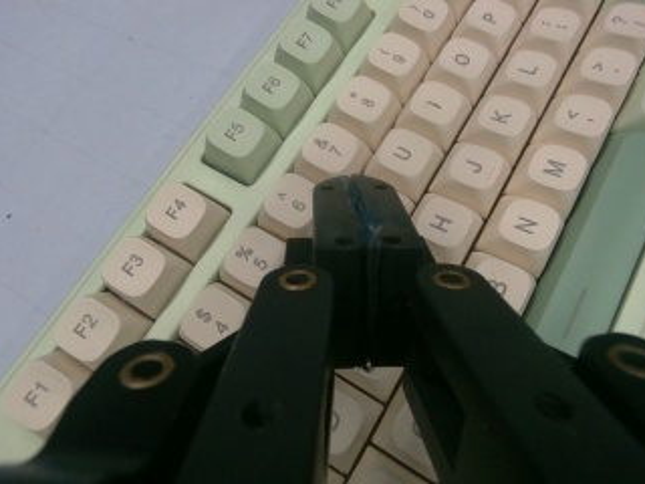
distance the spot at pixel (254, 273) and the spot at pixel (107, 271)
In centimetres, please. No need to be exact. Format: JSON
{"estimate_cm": 4}
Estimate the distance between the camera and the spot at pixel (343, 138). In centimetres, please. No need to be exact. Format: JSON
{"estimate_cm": 13}
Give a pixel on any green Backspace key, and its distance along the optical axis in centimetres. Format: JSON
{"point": null, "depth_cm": null}
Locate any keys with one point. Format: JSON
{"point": [448, 216]}
